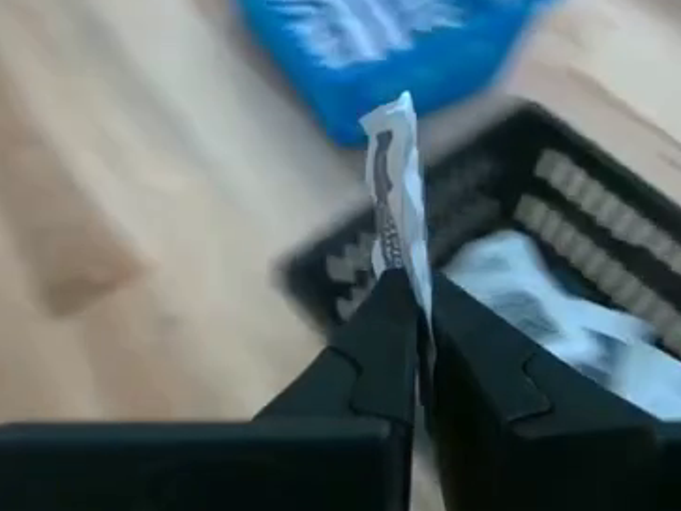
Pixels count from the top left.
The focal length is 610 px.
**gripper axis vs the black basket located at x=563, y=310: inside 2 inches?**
No

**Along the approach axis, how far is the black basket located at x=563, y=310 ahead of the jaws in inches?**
The black basket located at x=563, y=310 is 4 inches ahead.

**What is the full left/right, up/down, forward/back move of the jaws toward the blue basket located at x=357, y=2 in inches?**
Move 0 inches left, 1 inch up and 9 inches forward.

